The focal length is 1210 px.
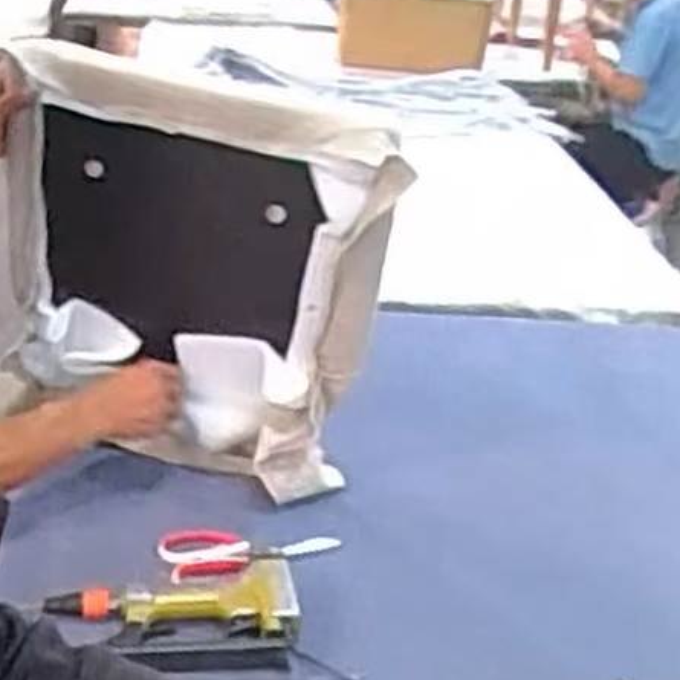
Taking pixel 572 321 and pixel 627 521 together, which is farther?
pixel 572 321

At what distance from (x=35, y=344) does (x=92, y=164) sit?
0.801ft

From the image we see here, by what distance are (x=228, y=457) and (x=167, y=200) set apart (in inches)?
12.62

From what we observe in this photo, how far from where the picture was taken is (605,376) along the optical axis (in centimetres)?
178.3

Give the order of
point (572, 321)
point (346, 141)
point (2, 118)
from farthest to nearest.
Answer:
point (572, 321), point (2, 118), point (346, 141)

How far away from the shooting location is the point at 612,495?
4.930ft

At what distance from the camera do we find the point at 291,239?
1.317 meters

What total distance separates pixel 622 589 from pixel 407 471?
0.271m

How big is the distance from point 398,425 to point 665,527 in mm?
326

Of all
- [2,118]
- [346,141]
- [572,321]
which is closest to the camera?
[346,141]

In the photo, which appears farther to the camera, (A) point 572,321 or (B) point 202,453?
(A) point 572,321

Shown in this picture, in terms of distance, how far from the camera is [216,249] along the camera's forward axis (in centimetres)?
134.8

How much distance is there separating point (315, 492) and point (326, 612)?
170 mm

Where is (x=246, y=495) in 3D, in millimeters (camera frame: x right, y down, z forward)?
(-111, 183, 1425)

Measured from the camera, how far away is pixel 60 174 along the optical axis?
1373 millimetres

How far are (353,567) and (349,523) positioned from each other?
0.230ft

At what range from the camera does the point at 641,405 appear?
5.610ft

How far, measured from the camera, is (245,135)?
1256 millimetres

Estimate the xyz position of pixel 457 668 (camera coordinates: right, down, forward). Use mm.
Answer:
(113, 324, 1235)

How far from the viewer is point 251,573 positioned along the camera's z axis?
1251mm

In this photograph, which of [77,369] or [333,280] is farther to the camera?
[77,369]

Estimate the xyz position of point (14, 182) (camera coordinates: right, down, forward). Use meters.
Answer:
(-0.384, -0.186, 1.387)

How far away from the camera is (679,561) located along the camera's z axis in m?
1.393
